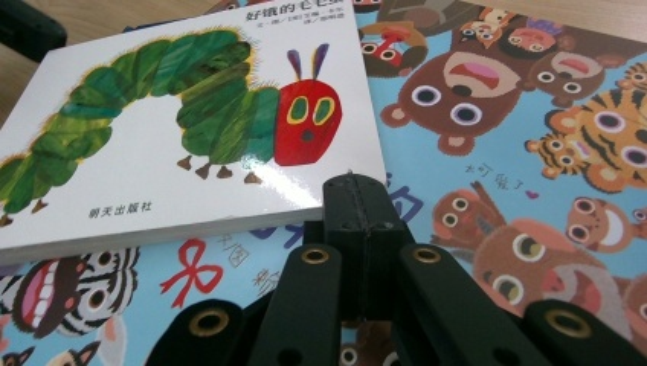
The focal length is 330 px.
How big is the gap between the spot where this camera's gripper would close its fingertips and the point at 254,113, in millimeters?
50

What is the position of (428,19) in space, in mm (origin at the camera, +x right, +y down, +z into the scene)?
(52, -81, 163)

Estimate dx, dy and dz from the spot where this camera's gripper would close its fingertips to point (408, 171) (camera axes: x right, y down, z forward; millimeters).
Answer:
(22, -11, 9)

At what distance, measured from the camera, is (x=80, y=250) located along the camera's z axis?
12.9cm

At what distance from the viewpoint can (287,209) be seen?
0.097 metres

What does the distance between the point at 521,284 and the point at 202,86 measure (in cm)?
14.0

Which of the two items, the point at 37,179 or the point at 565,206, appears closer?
the point at 565,206

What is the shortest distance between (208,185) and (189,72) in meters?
0.074

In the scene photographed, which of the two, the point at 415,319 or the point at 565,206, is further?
the point at 565,206

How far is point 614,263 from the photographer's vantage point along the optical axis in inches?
3.65

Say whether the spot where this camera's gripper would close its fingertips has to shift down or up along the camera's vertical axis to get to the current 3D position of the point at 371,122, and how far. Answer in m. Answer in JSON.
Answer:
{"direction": "up", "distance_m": 0.026}

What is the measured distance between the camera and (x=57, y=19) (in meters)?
0.329

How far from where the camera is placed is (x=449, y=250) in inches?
4.09

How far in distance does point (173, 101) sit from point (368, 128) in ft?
0.293

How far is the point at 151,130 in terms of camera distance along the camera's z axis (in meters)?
0.135

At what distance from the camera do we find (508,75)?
0.441 feet

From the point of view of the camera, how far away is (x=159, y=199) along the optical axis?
108 millimetres

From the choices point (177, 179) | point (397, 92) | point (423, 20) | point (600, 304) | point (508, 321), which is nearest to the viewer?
point (508, 321)

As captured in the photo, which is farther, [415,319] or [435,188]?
[435,188]

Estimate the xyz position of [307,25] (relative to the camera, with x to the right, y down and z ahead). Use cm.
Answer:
(-0.7, -7.4, 15.4)

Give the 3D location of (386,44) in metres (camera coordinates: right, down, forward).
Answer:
(0.031, -0.067, 0.160)

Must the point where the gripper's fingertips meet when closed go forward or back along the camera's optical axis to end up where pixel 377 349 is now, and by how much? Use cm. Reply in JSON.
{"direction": "back", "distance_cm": 1.9}

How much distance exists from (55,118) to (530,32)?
22.1 centimetres

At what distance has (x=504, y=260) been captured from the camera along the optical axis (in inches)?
3.89

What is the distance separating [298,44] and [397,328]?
0.123m

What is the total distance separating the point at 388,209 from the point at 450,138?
2.47 inches

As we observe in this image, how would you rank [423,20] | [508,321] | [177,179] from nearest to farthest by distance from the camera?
[508,321]
[177,179]
[423,20]
